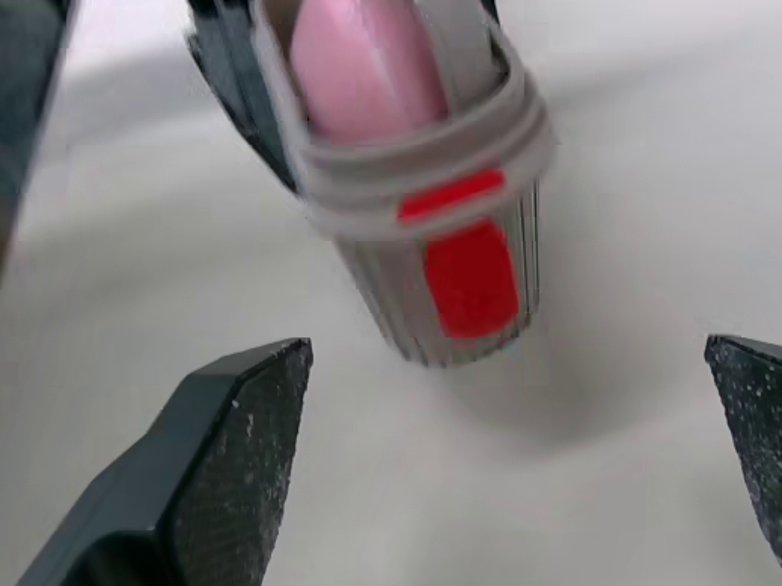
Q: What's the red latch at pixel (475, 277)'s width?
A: Maybe 1.7 cm.
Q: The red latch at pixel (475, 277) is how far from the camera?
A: 11.6 cm, roughly.
